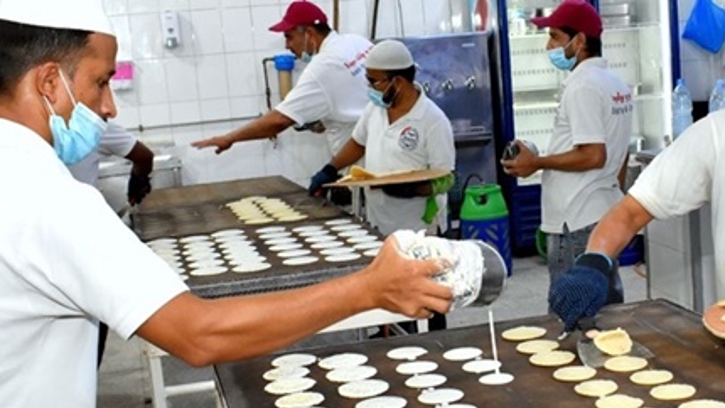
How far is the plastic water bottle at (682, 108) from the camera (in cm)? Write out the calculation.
Edges: (679, 79), (680, 134)
Physical size ~ 30.5 cm
Apparent size = sqrt((680 - 679)**2 + (134 - 79)**2) = 55 px
Focal length ~ 1110 px
Distance = focal length * physical size / apparent size = 1110 * 30.5 / 55 = 615.5 cm
